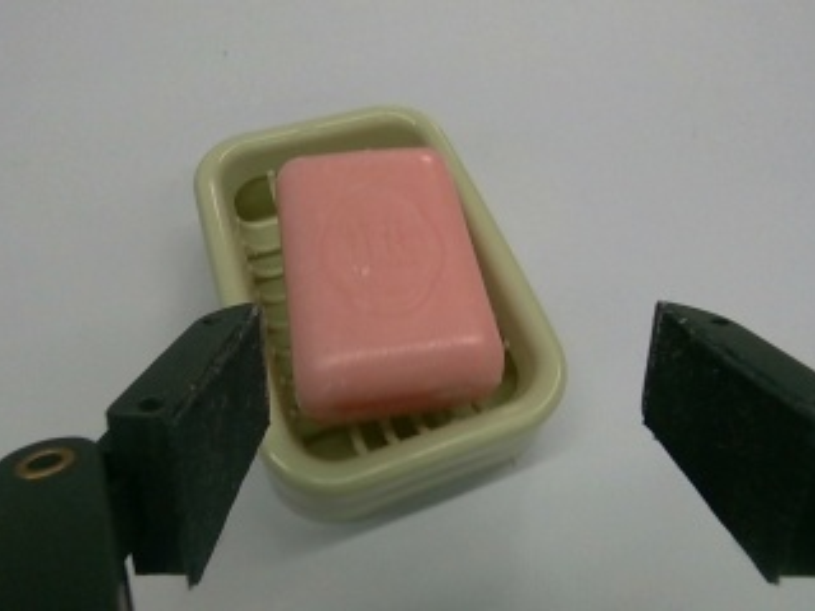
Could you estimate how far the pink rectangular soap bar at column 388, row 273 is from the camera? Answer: approximately 0.140 meters
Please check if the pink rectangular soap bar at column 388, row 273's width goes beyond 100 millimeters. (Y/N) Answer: N
